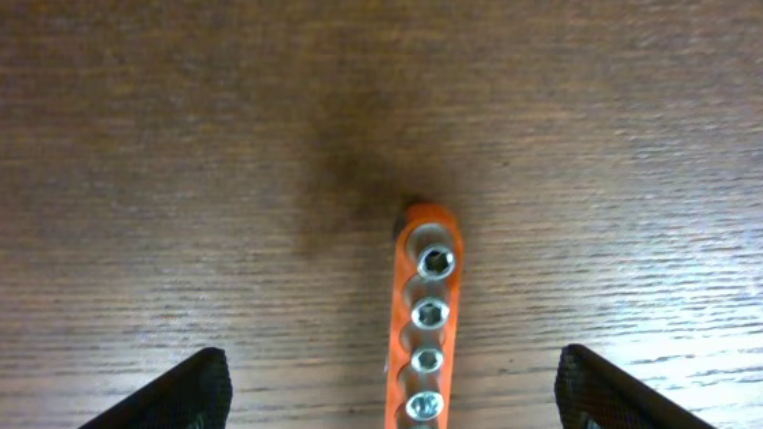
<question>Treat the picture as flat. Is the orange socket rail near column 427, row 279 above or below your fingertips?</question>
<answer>above</answer>
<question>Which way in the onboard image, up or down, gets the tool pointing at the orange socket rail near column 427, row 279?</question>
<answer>up</answer>
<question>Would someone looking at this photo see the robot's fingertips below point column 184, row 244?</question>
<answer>yes</answer>
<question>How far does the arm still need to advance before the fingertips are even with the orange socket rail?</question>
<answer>approximately 1.2 centimeters</answer>
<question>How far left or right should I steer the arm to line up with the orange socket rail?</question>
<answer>right 0.8 centimeters</answer>
